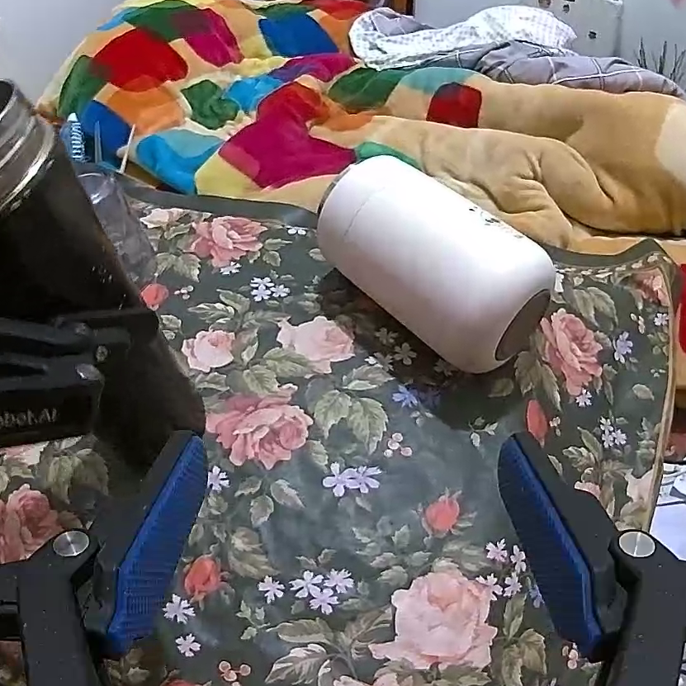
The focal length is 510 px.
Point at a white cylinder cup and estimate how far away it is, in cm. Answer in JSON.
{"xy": [438, 264], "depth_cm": 26.4}
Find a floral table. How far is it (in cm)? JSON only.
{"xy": [364, 495], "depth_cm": 25.3}
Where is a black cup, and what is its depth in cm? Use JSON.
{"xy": [34, 231], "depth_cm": 13.6}
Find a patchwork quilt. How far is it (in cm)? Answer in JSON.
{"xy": [364, 115], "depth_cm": 72.4}
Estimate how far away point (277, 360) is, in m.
0.312
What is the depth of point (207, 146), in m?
0.672
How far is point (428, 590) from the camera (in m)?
0.218
